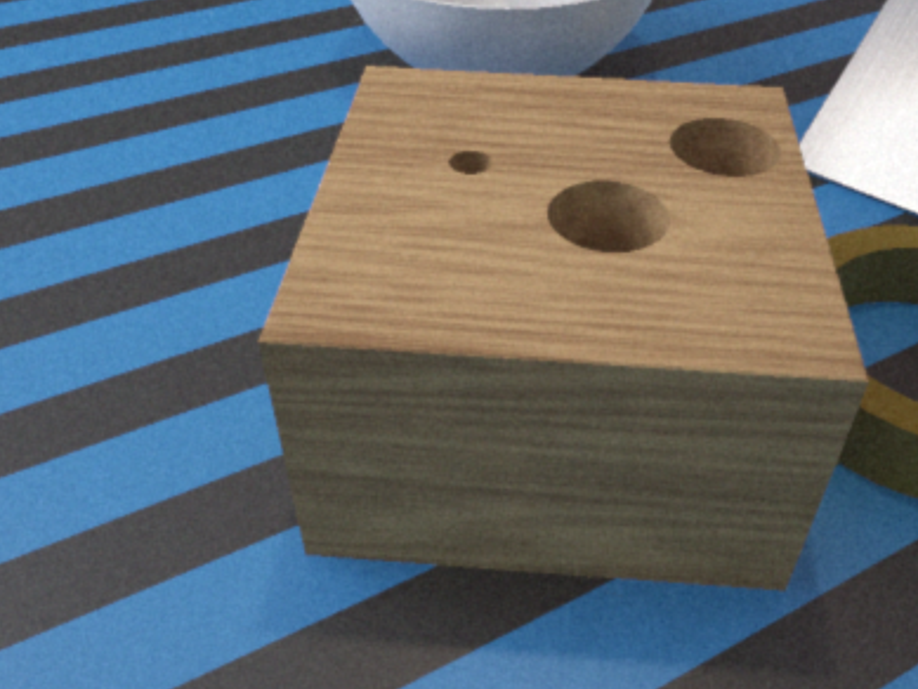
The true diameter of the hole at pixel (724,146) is 30mm.
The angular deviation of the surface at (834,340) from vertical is 90 degrees.
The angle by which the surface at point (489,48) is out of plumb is 21 degrees.
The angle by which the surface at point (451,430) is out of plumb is 0 degrees.
